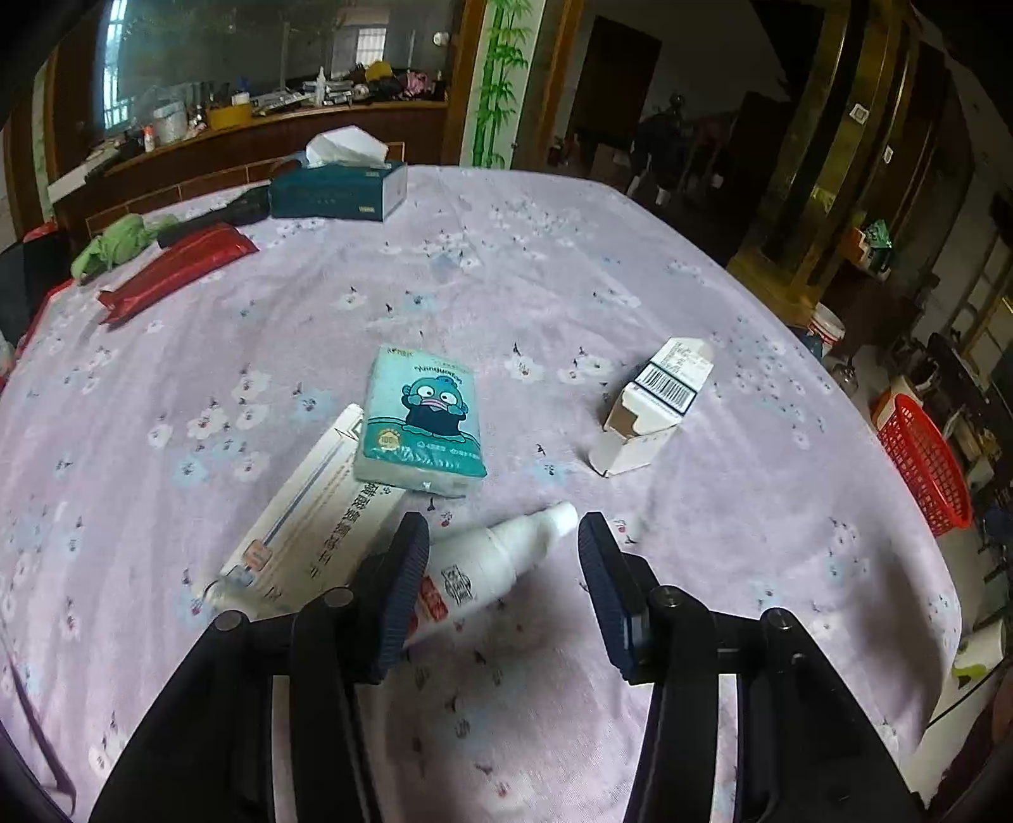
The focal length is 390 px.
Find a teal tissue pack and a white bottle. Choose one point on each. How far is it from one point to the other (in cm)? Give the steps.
Teal tissue pack: pixel (420, 441), depth ≈ 15.4 cm
White bottle: pixel (480, 564), depth ≈ 12.9 cm
Gap in the image plane ≈ 4.9 cm
Depth gap = 15.4 - 12.9 = 2.5 cm
Total distance = √(gap in the image plane² + depth gap²) = √(4.9² + 2.5²) = 5.5 cm
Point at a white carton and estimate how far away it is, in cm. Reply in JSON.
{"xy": [652, 404], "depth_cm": 18.7}
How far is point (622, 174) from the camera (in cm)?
283.2
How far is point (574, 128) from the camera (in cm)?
357.5
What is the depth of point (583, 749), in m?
0.11
